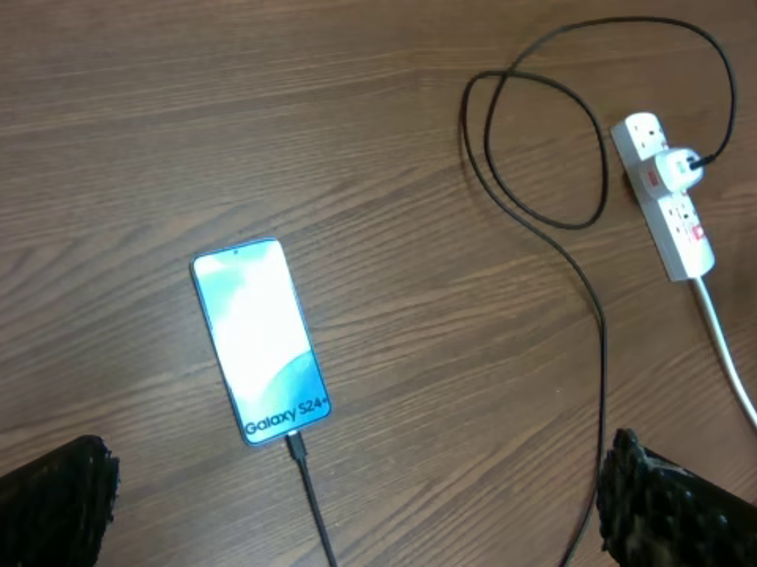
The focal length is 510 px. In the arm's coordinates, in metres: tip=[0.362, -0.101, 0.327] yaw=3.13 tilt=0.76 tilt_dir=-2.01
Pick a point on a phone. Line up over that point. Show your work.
Phone: pixel (243, 281)
Spot straight below the gripper: (205, 414)
Offset right in the picture ≈ 0.022 m
Offset up in the picture ≈ 0.106 m
Picture right, in the arm's axes = (cos(yaw), sin(yaw)) = (cos(3.13), sin(3.13)) = (-1.000, 0.012)
Picture up, in the arm's axes = (-sin(yaw), cos(yaw)) = (-0.012, -1.000)
Move = offset right · picture right + offset up · picture up = 0.022 · (-1.000, 0.012) + 0.106 · (-0.012, -1.000) = (-0.023, -0.106) m
New position = tip + move = (0.362, -0.101) + (-0.023, -0.106) = (0.339, -0.207) m
Length of the move = √((-0.023)² + (-0.106)²) = 0.108 m
Already lined up (within 0.02 m)? 0.108 ≥ 0.02, so no
